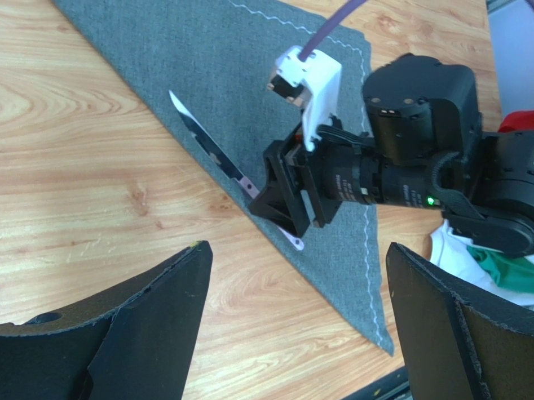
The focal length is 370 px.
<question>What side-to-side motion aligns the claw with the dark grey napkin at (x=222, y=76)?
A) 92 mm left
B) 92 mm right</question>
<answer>A)</answer>
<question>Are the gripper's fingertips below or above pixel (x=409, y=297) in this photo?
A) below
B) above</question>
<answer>B)</answer>
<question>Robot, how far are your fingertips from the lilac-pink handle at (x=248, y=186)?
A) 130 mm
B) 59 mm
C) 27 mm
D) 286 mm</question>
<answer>D)</answer>
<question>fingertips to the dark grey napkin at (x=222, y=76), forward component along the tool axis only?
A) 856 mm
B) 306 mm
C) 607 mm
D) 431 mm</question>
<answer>B)</answer>
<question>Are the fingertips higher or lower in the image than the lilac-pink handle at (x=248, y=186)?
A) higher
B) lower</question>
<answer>B)</answer>
